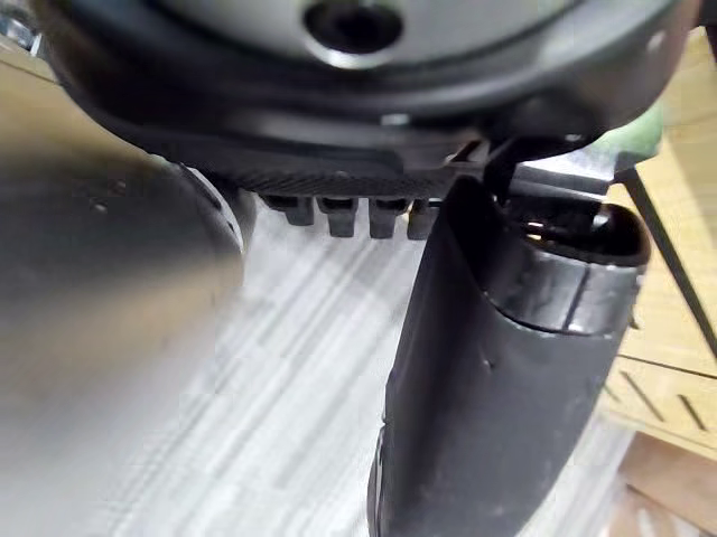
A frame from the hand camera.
I need to know if the spot at pixel <529, 338> is closer than 0.1 m to the camera.
Answer: yes
I need to know if the spot at pixel <272, 304> is closer than 0.41 m to the camera.
Answer: no
I need to know if the spot at pixel <387, 171> is closer than 0.09 m to the camera.
Answer: yes
I need to know if the spot at pixel <548, 134> is closer than 0.02 m to the camera.
Answer: no
